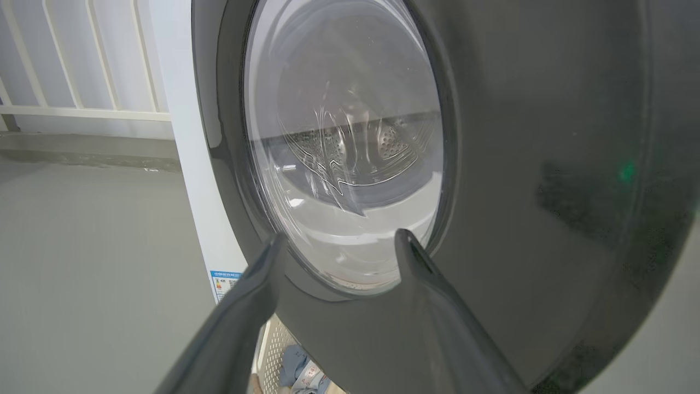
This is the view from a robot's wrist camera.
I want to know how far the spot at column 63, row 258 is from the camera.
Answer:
It's 679 millimetres away.
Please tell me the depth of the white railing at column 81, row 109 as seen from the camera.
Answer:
Somewhere near 1043 millimetres.
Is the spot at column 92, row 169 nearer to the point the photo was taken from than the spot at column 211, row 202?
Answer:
no
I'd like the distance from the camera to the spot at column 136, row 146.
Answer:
Roughly 1132 millimetres.
